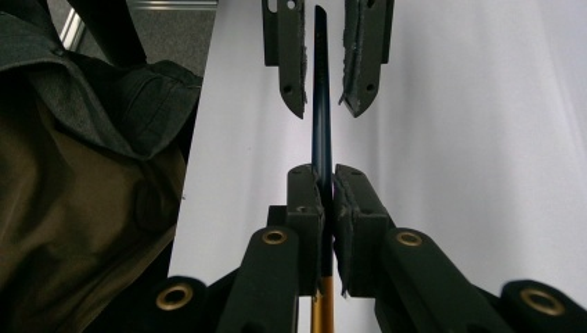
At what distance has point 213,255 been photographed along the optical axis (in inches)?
7.79

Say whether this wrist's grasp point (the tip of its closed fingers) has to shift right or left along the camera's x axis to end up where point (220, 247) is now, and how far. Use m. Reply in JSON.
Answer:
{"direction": "left", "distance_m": 0.057}

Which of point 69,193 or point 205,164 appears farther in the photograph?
point 69,193

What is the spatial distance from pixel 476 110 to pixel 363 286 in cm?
20.1

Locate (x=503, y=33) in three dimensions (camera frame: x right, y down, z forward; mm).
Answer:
(173, -109, 247)

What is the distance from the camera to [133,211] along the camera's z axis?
11.58 inches

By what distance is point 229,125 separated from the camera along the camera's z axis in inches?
9.07

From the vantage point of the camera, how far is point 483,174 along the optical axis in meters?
0.206

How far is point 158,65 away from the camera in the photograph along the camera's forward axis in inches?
13.71

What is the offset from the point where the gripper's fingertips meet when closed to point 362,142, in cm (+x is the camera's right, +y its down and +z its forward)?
(4.1, -2.4, 10.8)

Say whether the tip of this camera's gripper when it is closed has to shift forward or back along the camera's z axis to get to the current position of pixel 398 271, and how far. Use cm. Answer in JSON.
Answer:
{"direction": "back", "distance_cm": 4.9}

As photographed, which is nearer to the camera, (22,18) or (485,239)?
(485,239)

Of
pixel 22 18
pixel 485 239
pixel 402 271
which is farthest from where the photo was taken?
pixel 22 18

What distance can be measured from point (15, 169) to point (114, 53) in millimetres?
291

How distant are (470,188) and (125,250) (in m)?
0.309

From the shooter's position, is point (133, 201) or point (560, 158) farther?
point (133, 201)

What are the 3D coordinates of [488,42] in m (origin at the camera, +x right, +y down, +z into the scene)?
(0.160, -0.102, 0.245)

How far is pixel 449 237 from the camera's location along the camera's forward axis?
0.193 metres

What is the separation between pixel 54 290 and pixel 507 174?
369 millimetres

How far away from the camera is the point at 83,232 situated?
0.262 metres

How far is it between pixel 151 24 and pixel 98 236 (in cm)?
111.4

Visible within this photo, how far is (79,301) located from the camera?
0.895 feet

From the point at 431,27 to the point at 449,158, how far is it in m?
0.120

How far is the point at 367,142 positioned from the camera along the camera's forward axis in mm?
220

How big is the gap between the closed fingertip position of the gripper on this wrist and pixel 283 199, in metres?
0.099

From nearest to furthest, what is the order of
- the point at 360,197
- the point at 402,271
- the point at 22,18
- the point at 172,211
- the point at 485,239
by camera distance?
1. the point at 402,271
2. the point at 360,197
3. the point at 485,239
4. the point at 22,18
5. the point at 172,211

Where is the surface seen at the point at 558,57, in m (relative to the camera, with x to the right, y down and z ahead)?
(0.209, -0.086, 0.235)
